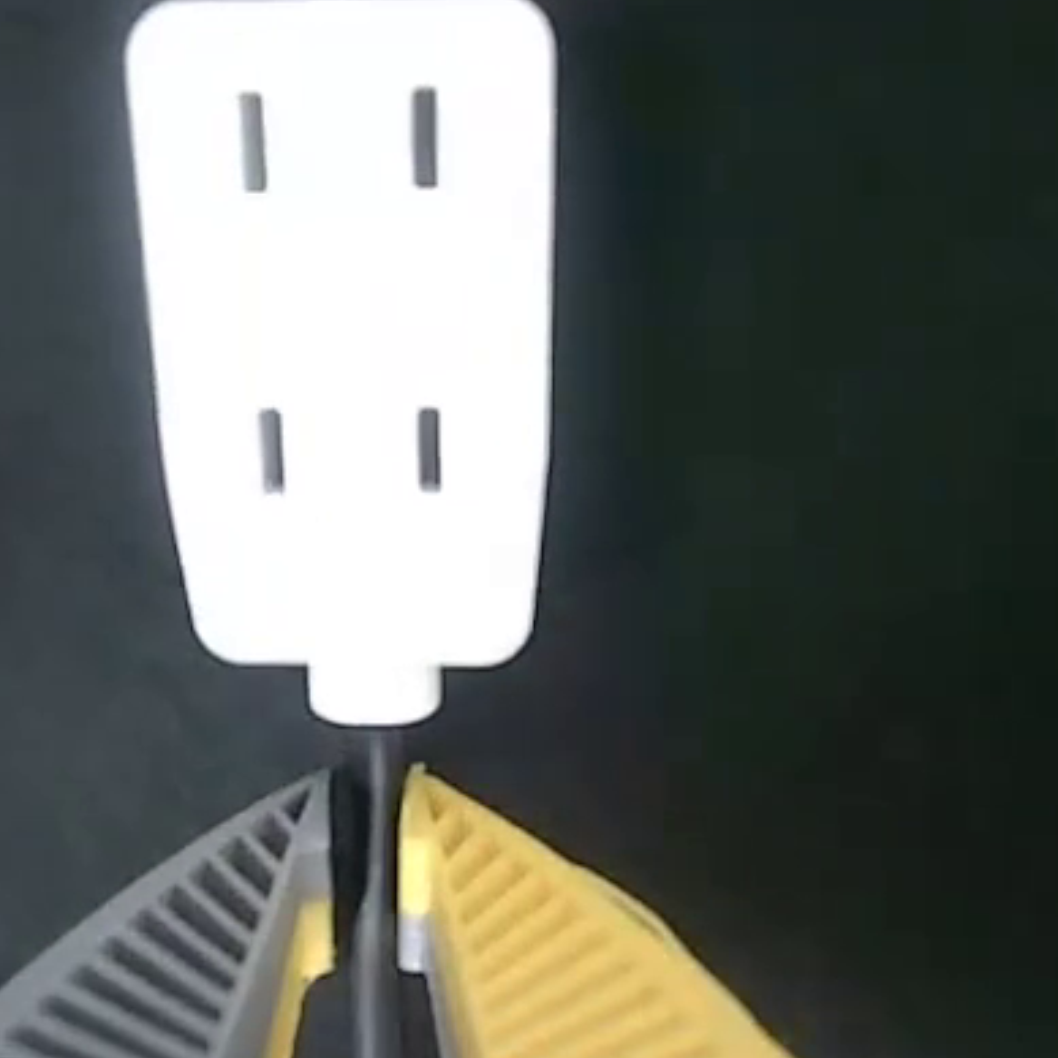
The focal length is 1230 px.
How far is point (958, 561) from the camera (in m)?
0.117
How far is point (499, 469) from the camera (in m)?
0.095
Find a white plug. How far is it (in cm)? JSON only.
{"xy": [346, 153], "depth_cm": 8.6}
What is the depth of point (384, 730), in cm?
12.0
